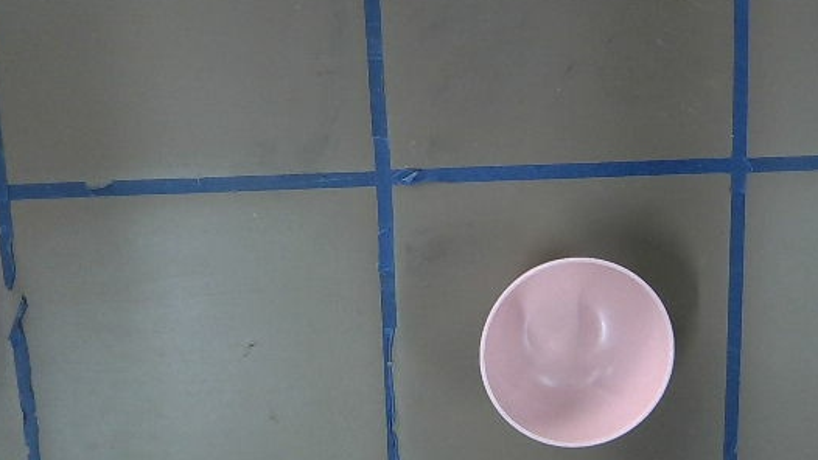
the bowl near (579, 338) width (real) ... 4.6 inches
